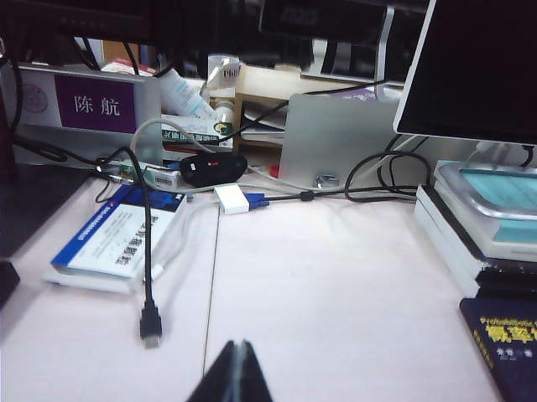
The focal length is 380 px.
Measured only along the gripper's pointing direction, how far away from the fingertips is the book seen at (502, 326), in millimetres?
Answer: 241
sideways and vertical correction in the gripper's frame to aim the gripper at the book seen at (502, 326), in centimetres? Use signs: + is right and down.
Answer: (25.7, 24.6)
